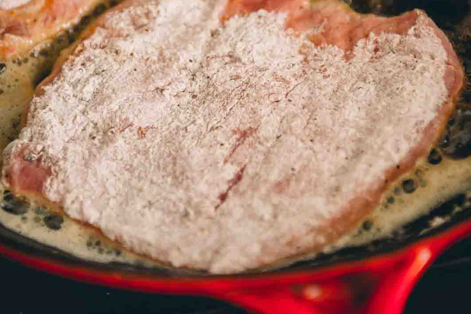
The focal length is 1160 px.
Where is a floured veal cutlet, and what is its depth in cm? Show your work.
Position in the image: (232, 120)
Opposite edges: (6, 155), (461, 82)
Apparent span = √((461 − 6)² + (155 − 82)²) = 461 px
True span ≈ 17.3 cm
Depth = focal length × true span ÷ apparent span = 1160 × 17.3 ÷ 461 = 43.5 cm
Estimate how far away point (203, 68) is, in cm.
45.6
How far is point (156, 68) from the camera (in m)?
0.457
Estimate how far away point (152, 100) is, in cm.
44.6
